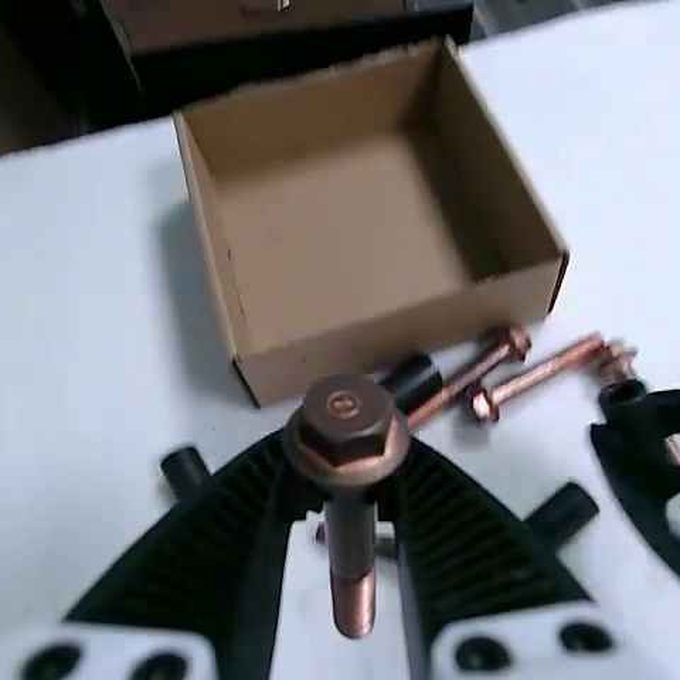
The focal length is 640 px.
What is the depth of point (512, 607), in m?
0.082
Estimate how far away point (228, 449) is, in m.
0.308
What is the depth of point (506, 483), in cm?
28.8
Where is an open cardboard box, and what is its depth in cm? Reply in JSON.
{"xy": [361, 228], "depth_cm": 37.5}
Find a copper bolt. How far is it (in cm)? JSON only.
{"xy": [349, 489], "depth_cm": 11.6}
